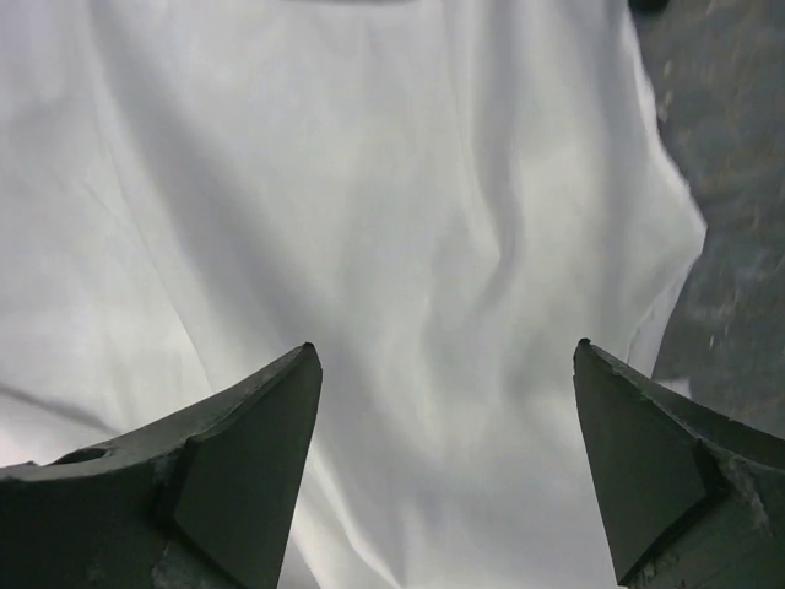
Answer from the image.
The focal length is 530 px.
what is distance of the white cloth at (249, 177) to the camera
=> About 28.6 centimetres.
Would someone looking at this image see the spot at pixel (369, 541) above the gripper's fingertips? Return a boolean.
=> False.
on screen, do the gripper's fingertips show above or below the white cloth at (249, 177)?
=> Below.
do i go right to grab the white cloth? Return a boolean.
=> False
